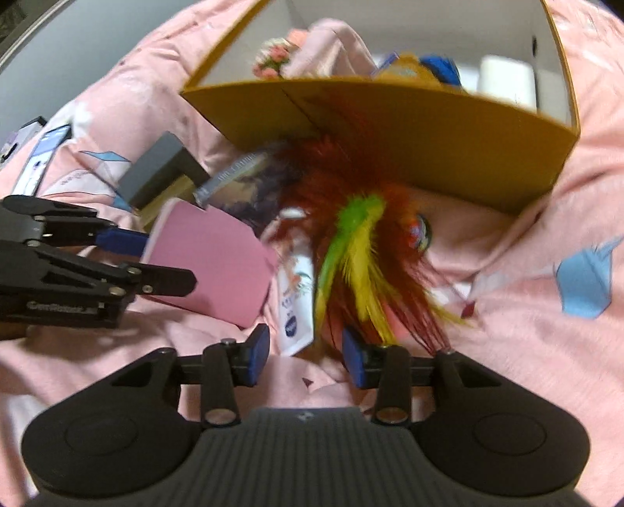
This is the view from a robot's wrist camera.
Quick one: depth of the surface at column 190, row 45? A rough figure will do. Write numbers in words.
Two hundred fifty-nine millimetres
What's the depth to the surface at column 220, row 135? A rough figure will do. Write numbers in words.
Two hundred ninety-six millimetres
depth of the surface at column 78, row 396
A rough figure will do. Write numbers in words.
Forty-nine millimetres
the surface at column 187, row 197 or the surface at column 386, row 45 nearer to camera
The surface at column 187, row 197
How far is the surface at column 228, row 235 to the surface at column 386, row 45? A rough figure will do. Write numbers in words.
Two hundred ninety-five millimetres
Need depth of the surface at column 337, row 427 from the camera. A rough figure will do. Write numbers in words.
Fifty-two millimetres
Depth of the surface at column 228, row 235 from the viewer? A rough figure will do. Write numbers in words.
Two hundred twenty-two millimetres
